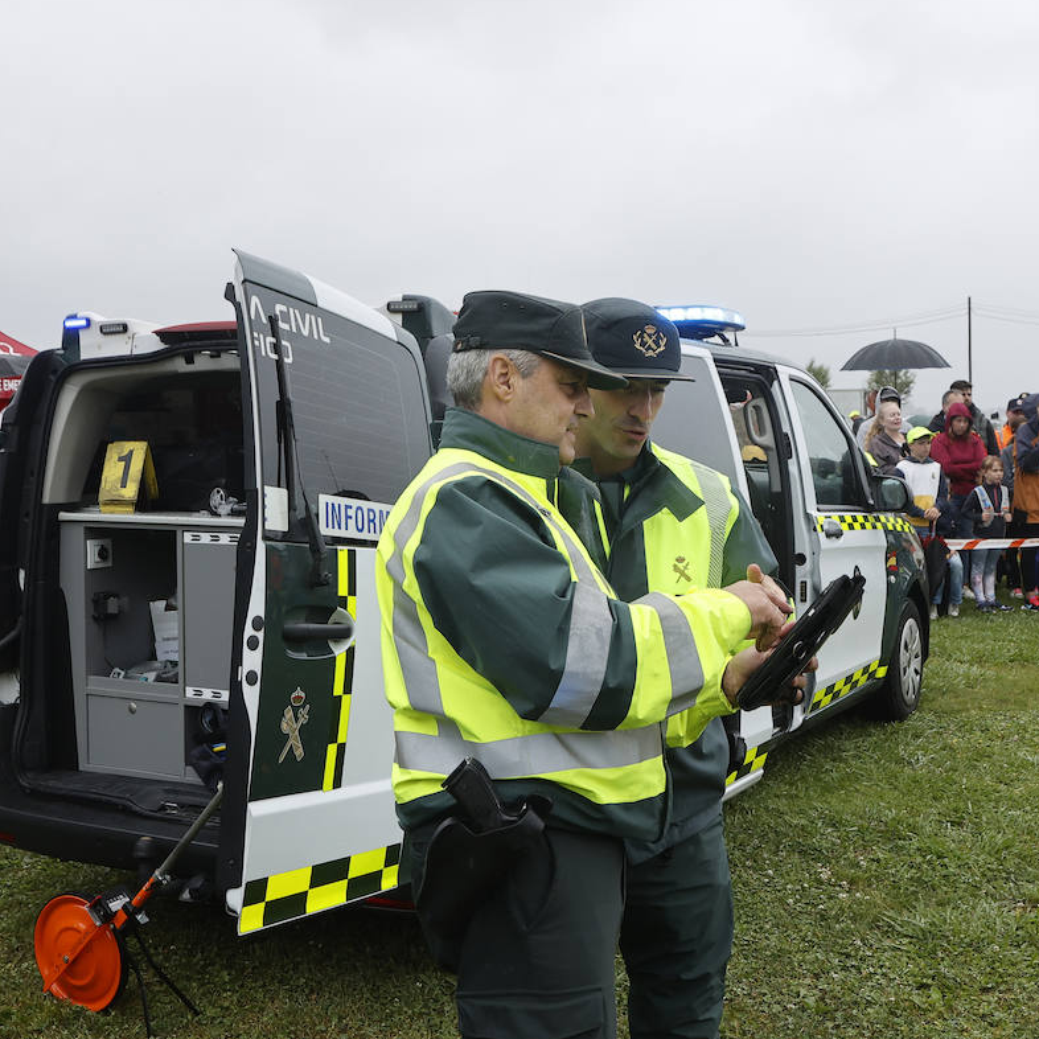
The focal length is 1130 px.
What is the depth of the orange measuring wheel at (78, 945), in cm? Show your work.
Opposite edges: (78, 895), (78, 1005)
True span ~ 31.6 cm
Apparent span = 1005 - 895 = 110 px
Depth = focal length * true span / apparent span = 1130 * 31.6 / 110 = 324.6 cm
